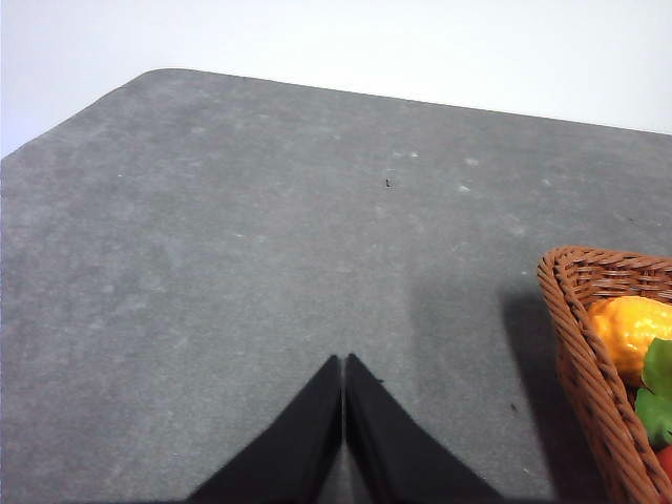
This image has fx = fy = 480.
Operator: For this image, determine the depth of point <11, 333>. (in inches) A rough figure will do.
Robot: 11 in
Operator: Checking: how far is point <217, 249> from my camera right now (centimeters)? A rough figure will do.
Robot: 36 cm
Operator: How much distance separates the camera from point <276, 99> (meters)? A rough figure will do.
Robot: 0.66 m
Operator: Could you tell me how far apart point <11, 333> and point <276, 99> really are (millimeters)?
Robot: 472 mm
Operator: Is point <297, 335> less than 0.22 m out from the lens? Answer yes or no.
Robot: no
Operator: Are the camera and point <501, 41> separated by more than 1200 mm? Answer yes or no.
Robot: no
